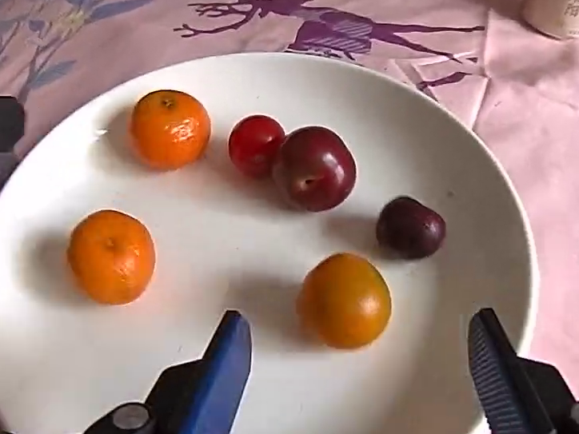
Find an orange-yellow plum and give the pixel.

[345, 300]

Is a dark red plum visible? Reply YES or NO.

YES.

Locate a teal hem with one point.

No teal hem in this image.

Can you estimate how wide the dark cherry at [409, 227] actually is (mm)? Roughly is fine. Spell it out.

Thirty millimetres.

